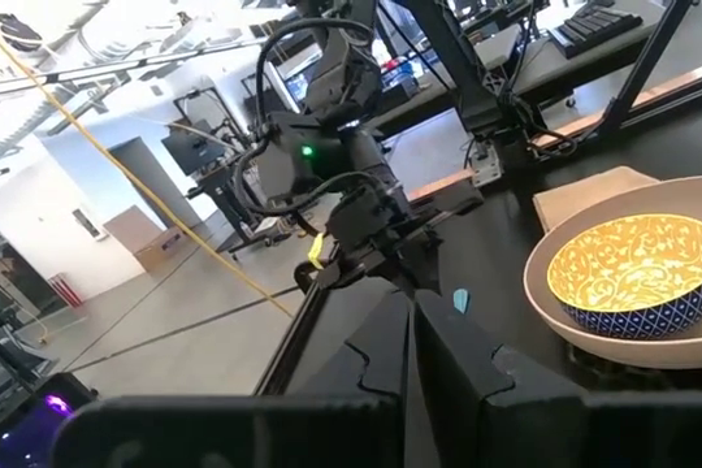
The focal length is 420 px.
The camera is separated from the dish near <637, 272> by 358mm.
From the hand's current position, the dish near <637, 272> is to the right.
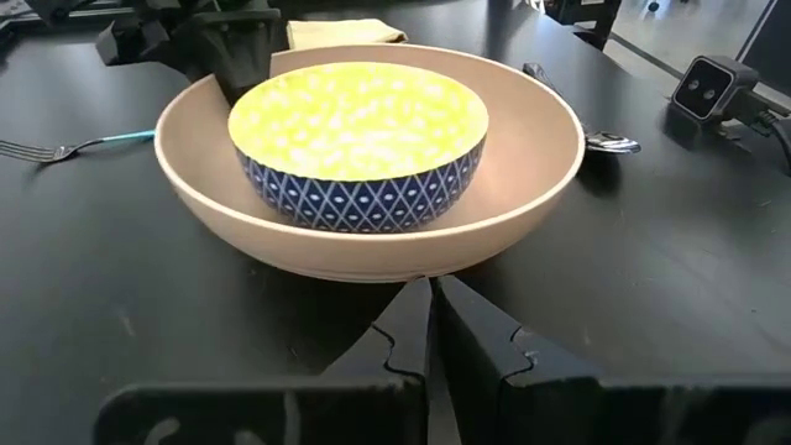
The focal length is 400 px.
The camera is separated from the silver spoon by 312mm.
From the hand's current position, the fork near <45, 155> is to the left.
